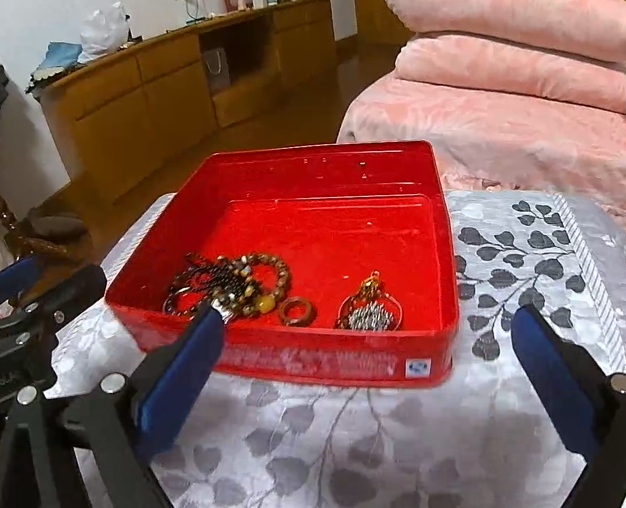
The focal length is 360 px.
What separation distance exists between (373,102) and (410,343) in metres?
0.692

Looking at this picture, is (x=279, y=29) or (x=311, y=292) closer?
(x=311, y=292)

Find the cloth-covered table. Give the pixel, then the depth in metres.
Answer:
(542, 248), 0.277 metres

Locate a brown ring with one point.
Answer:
(296, 311)

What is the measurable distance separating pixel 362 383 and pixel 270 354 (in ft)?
0.203

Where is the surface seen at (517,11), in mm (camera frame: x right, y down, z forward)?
(424, -518, 538)

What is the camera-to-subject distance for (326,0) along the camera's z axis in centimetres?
219.9

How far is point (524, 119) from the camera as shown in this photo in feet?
1.978

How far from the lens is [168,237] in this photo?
12.44 inches

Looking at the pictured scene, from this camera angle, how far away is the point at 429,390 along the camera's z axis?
0.214 metres

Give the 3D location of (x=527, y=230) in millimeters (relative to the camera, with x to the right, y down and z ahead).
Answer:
(205, -18, 300)

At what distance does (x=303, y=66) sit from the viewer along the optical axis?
2.240 meters

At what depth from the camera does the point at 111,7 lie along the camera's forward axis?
1.148m

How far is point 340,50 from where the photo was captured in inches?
124.43

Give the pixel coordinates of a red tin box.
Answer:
(275, 362)

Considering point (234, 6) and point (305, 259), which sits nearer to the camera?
point (305, 259)

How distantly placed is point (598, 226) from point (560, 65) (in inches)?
21.92

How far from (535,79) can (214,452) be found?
2.867ft

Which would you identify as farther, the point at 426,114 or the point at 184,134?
the point at 184,134

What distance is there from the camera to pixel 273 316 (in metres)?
0.287
